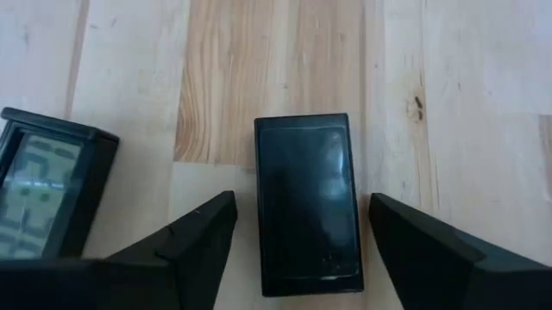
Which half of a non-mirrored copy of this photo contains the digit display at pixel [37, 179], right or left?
left
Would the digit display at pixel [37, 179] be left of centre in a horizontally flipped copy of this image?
no
